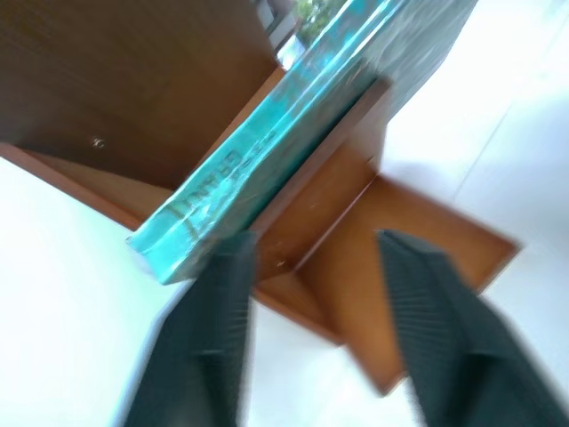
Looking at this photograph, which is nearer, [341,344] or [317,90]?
[317,90]

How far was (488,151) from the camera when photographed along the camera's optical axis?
33.8 centimetres

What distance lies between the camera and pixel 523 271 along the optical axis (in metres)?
0.256

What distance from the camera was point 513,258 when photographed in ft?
0.870

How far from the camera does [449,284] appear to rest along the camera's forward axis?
7.1 cm

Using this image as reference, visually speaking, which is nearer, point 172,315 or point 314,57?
point 172,315

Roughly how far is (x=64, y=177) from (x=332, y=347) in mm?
267

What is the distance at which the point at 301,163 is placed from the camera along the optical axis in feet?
0.519

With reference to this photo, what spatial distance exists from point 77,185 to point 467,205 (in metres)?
0.309

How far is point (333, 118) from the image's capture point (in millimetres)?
150

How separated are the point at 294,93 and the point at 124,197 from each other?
0.446 ft

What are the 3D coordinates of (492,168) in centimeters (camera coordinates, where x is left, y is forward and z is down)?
(-19.4, 32.5, -4.4)

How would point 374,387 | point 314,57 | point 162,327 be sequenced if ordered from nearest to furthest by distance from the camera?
point 162,327 < point 314,57 < point 374,387

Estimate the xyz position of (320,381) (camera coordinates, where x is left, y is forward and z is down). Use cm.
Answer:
(-3.3, 32.7, 15.6)

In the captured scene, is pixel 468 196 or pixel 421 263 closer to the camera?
pixel 421 263

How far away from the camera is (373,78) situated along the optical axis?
14.9cm

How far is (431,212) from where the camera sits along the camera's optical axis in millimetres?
328

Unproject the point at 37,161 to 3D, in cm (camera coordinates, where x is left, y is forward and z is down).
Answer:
(12.2, 17.0, -2.7)

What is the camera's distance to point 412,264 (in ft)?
0.264

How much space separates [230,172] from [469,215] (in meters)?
0.265

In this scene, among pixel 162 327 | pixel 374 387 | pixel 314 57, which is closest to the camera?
pixel 162 327

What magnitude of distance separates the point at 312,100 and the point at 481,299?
8.1cm

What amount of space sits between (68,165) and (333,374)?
0.896 feet
